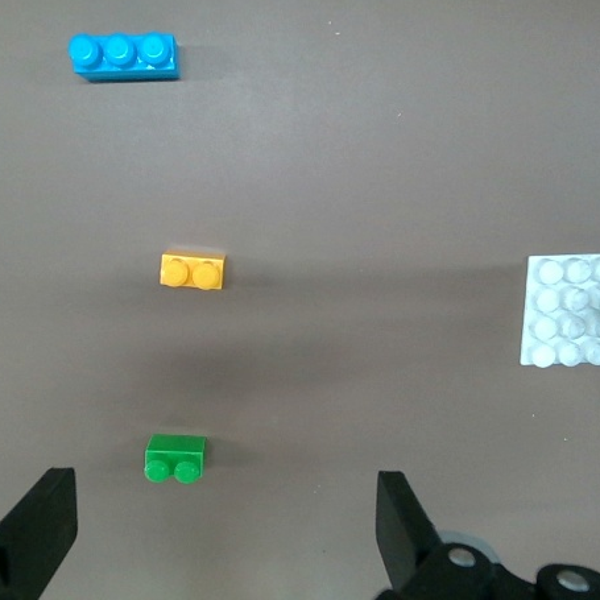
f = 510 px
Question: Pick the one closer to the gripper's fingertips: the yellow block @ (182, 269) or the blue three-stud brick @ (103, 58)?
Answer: the yellow block

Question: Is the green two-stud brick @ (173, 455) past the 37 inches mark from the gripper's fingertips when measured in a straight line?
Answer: no

